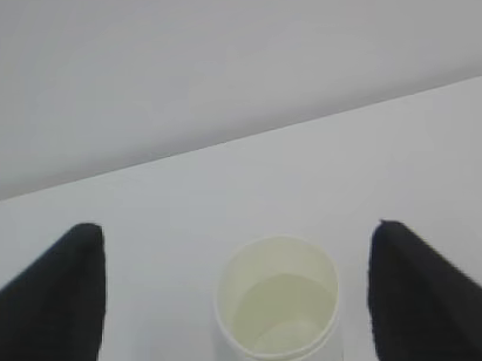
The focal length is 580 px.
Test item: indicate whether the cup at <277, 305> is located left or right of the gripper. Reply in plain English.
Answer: Right, judging by the image.
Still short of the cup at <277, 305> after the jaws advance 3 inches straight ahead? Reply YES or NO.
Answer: YES
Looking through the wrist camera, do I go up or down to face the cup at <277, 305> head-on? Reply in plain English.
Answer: Down.
